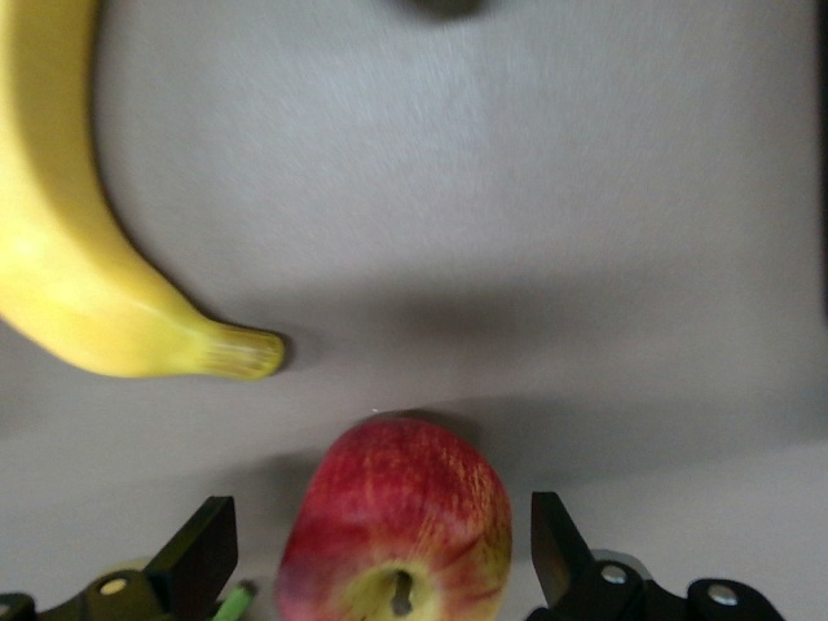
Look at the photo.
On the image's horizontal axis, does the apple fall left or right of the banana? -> right
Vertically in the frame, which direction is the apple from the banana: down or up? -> down
